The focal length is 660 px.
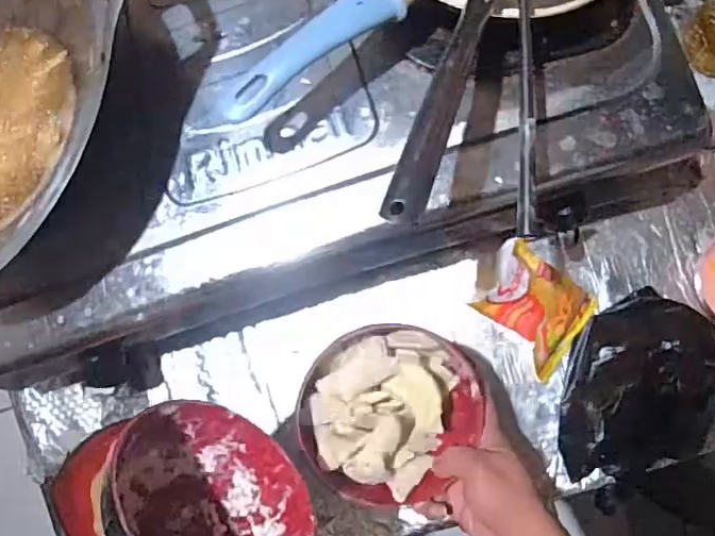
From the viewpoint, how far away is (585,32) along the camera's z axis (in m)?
0.490

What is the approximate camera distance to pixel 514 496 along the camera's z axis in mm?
447

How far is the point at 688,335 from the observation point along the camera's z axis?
1.770ft

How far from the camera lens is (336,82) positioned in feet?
1.678

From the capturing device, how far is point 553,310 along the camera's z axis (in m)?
0.589

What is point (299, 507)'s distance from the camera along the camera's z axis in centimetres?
41.8

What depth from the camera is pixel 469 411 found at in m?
0.508

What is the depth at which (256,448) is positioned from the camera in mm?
444

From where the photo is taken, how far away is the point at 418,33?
0.512 m
